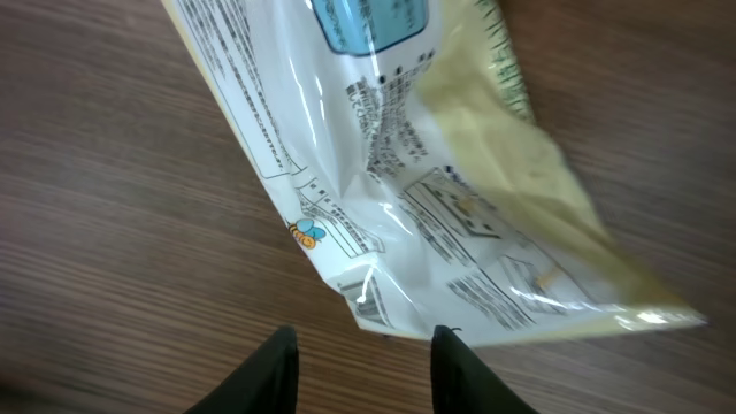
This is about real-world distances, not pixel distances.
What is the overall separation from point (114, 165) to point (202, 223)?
4.9 centimetres

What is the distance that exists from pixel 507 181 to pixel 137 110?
0.162 metres

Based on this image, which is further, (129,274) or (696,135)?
(129,274)

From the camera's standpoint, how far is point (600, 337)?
0.633 ft

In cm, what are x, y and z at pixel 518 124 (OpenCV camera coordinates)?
(6.0, -3.2, 14.6)

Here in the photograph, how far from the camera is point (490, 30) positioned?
5.23 inches

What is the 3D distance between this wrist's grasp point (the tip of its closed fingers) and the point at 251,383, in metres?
0.037

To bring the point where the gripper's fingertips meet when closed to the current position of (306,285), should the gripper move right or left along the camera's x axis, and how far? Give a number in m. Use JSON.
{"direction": "left", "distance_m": 0.030}

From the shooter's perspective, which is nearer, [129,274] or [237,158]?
[237,158]

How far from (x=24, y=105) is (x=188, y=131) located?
7.6cm

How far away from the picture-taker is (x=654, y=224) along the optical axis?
0.535 feet

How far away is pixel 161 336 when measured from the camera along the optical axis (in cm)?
22.4

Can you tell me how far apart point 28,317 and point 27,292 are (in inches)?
0.85

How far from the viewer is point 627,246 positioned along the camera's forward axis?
169mm

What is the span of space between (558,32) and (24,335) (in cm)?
33.7

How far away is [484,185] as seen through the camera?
151 millimetres

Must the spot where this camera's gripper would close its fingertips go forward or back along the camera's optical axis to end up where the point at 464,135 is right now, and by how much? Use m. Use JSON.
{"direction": "forward", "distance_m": 0.049}

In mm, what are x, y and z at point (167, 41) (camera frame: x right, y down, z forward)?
(-80, -66, 149)

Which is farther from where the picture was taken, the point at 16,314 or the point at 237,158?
the point at 16,314

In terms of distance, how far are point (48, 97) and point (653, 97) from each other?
252 mm

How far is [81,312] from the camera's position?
221 mm

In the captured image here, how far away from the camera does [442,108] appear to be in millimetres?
141

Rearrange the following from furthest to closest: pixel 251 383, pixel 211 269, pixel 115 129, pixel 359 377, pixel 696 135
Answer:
pixel 359 377 → pixel 211 269 → pixel 115 129 → pixel 696 135 → pixel 251 383

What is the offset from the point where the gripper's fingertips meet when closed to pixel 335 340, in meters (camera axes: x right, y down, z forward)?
(-0.016, 0.042, 0.117)

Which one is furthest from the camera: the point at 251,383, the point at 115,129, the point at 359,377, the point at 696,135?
the point at 359,377

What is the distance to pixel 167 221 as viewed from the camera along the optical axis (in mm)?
187

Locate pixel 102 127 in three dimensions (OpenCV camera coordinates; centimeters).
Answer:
(-11.9, -3.6, 16.8)
